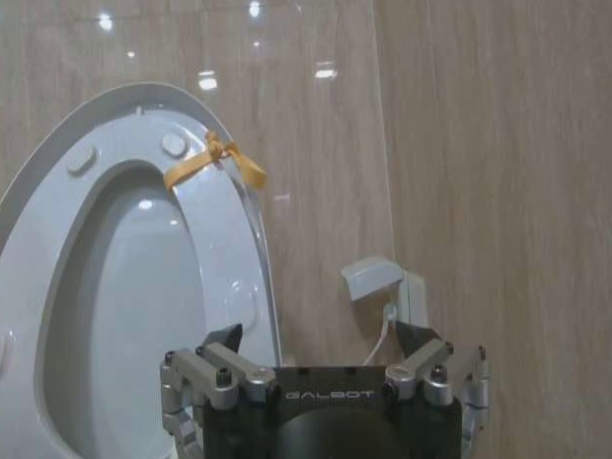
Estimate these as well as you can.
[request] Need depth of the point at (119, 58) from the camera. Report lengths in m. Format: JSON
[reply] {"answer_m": 0.734}
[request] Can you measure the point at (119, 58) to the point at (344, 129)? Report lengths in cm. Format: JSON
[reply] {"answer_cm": 53.2}
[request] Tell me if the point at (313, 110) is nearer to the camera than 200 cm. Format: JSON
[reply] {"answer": true}
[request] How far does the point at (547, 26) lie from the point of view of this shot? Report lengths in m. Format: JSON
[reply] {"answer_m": 0.358}
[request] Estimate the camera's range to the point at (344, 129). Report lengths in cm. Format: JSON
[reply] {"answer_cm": 76.8}
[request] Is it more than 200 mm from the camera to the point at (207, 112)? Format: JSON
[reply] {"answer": true}
